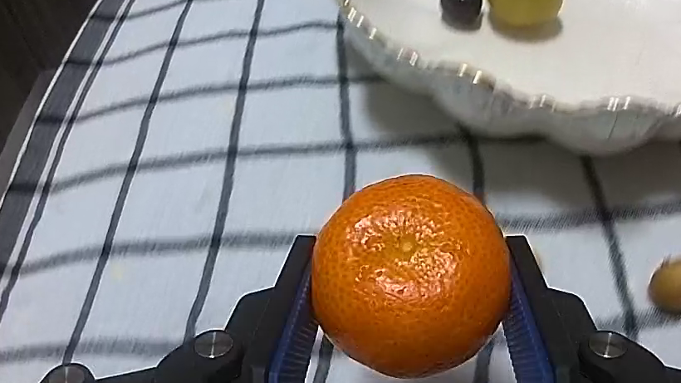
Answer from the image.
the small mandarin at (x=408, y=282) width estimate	39 millimeters
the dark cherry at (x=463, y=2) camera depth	301 millimeters
